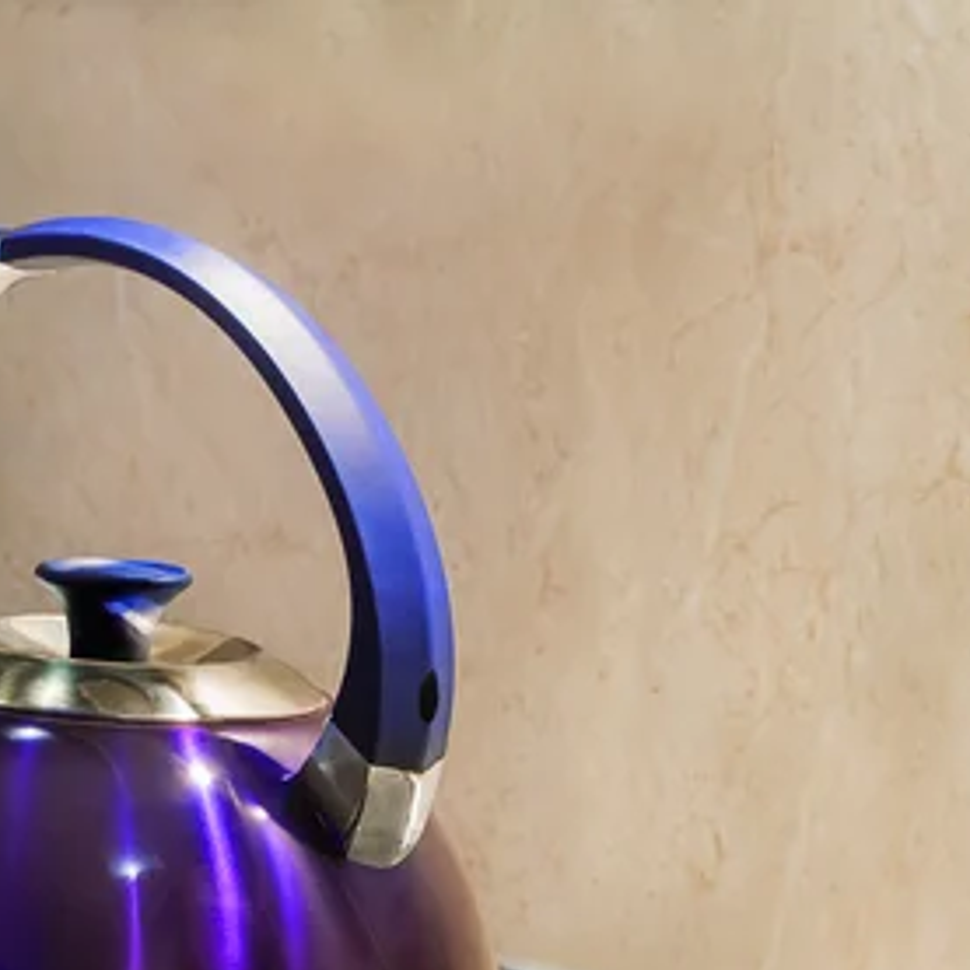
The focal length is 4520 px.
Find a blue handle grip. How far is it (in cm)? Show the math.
Pixel: (334, 449)
Endpoints: (103, 218), (446, 730)
Size in pixels = √((446 − 103)² + (730 − 218)²) = 616 px
Physical size ≈ 13.9 cm
Depth = focal length × physical size / size in pixels = 4520 × 13.9 / 616 = 102.0 cm
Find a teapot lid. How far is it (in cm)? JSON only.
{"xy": [113, 656], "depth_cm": 107.9}
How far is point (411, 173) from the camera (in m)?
1.549
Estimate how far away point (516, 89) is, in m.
1.497
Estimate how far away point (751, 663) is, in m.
1.429
